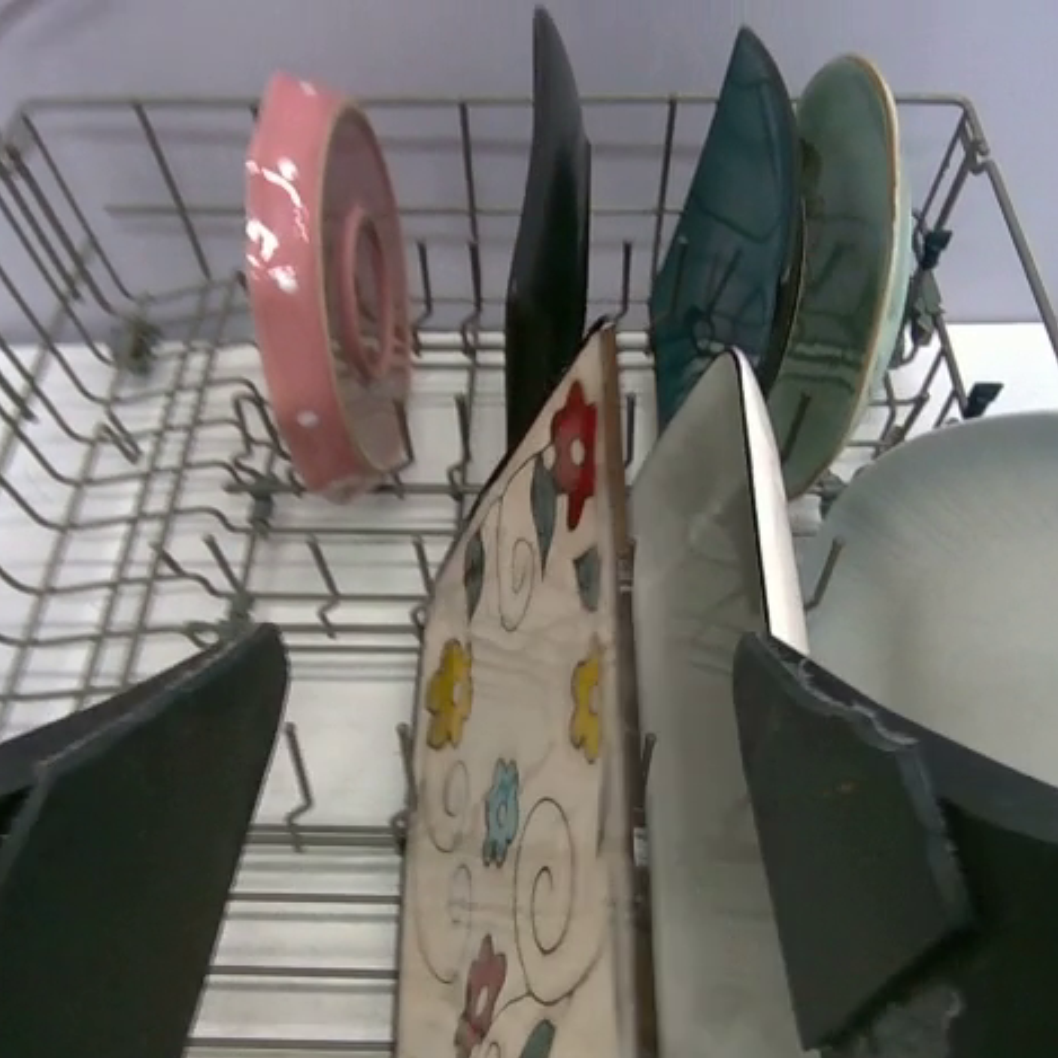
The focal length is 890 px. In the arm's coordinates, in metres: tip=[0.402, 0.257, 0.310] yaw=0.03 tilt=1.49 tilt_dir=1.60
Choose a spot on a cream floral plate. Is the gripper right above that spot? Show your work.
Cream floral plate: at (510, 768)
Spot straight below the gripper: (547, 850)
Error right in the picture ≈ -0.013 m
Error up in the picture ≈ 0.031 m
Picture right, in the arm's axes = (cos(yaw), sin(yaw)) = (cos(0.03), sin(0.03)) = (1.000, 0.030)
Picture up, in the arm's axes = (-sin(yaw), cos(yaw)) = (-0.030, 1.000)
Move = error right × picture right + error up × picture up = -0.013 × (1.000, 0.030) + 0.031 × (-0.030, 1.000) = (-0.014, 0.031) m
Target = tip + move = (0.402, 0.257) + (-0.014, 0.031) = (0.388, 0.288) m
Length of the move = √((-0.014)² + 0.031²) = 0.034 m
Lined up (within 0.02 m)? 0.034 ≥ 0.02, so no
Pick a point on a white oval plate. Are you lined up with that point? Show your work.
White oval plate: at (1052, 598)
Spot straight below the gripper: (547, 850)
Error right in the picture ≈ 0.163 m
Error up in the picture ≈ 0.079 m
Picture right, in the arm's axes = (cos(yaw), sin(yaw)) = (cos(0.03), sin(0.03)) = (1.000, 0.030)
Picture up, in the arm's axes = (-sin(yaw), cos(yaw)) = (-0.030, 1.000)
Move = error right × picture right + error up × picture up = 0.163 × (1.000, 0.030) + 0.079 × (-0.030, 1.000) = (0.161, 0.084) m
Target = tip + move = (0.402, 0.257) + (0.161, 0.084) = (0.563, 0.341) m
Length of the move = √(0.161² + 0.084²) = 0.182 m
Lined up (within 0.02 m)? 0.182 ≥ 0.02, so no
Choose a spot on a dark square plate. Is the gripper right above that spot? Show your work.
Dark square plate: at (549, 215)
Spot straight below the gripper: (547, 850)
Error right in the picture ≈ 0.003 m
Error up in the picture ≈ 0.198 m
Picture right, in the arm's axes = (cos(yaw), sin(yaw)) = (cos(0.03), sin(0.03)) = (1.000, 0.030)
Picture up, in the arm's axes = (-sin(yaw), cos(yaw)) = (-0.030, 1.000)
Move = error right × picture right + error up × picture up = 0.003 × (1.000, 0.030) + 0.198 × (-0.030, 1.000) = (-0.003, 0.198) m
Target = tip + move = (0.402, 0.257) + (-0.003, 0.198) = (0.399, 0.455) m
Length of the move = √((-0.003)² + 0.198²) = 0.198 m
Lined up (within 0.02 m)? 0.198 ≥ 0.02, so no
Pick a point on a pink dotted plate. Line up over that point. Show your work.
Pink dotted plate: at (323, 294)
Spot straight below the gripper: (547, 850)
Error right in the picture ≈ -0.087 m
Error up in the picture ≈ 0.208 m
Picture right, in the arm's axes = (cos(yaw), sin(yaw)) = (cos(0.03), sin(0.03)) = (1.000, 0.030)
Picture up, in the arm's axes = (-sin(yaw), cos(yaw)) = (-0.030, 1.000)
Move = error right × picture right + error up × picture up = -0.087 × (1.000, 0.030) + 0.208 × (-0.030, 1.000) = (-0.093, 0.205) m
Target = tip + move = (0.402, 0.257) + (-0.093, 0.205) = (0.309, 0.462) m
Length of the move = √((-0.093)² + 0.205²) = 0.225 m
Lined up already (within 0.02 m)? 0.225 ≥ 0.02, so no
